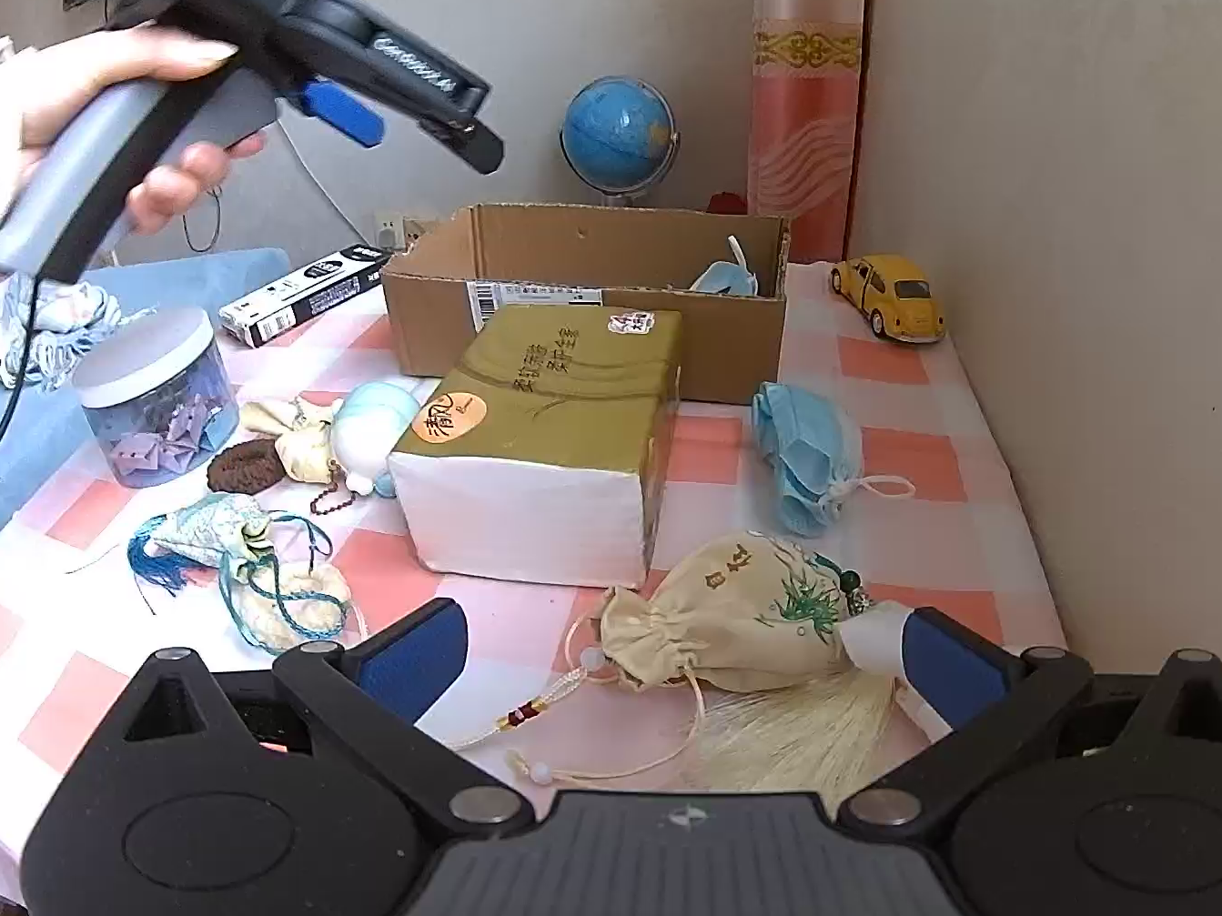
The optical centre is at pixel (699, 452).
Give me the signed offset of the yellow toy car from the camera along each of the axes x right, y down, z forward, in millimetres.

(136, -108, 431)

how far is the globe from the camera along each axis (x right, y down, z forward)? give three numbers in millimetres.

(-118, -533, 1064)

Report x, y, z in millimetres for the beige pouch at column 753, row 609, relative to the camera, with axes x right, y down, z forward.

(22, 51, 215)

